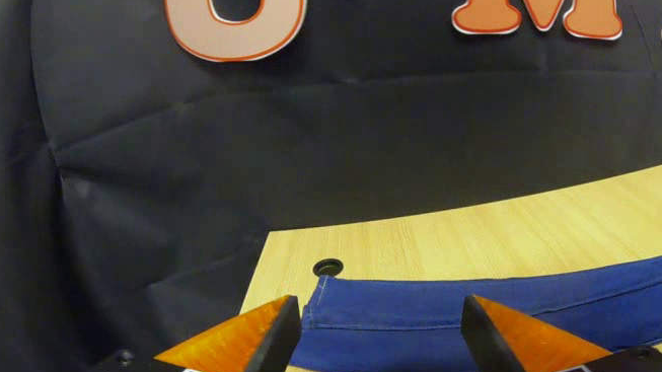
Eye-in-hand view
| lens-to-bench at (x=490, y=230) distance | 57.6 cm. |
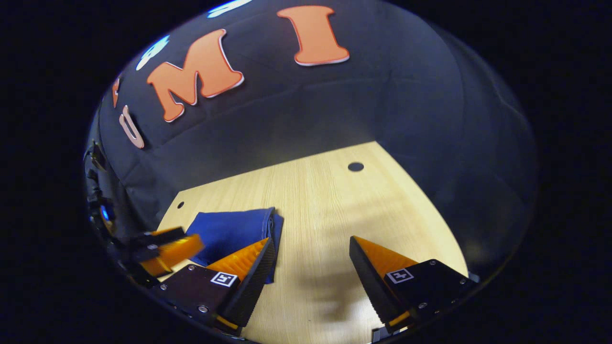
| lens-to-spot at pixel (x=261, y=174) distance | 59.9 cm. |
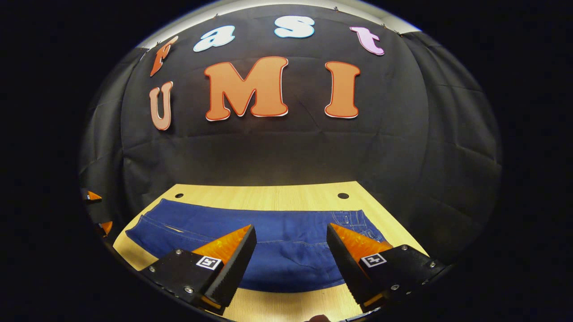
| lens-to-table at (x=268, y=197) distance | 55.8 cm. |
